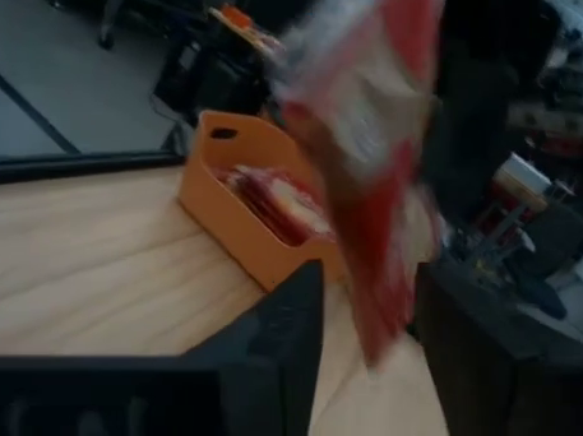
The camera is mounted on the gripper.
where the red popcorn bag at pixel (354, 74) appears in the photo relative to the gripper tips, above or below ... above
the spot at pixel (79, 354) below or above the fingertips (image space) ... below
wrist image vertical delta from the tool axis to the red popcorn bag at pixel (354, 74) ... 52 mm up
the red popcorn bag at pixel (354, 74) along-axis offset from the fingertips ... 11 mm
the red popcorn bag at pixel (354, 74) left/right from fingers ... 6 mm to the left
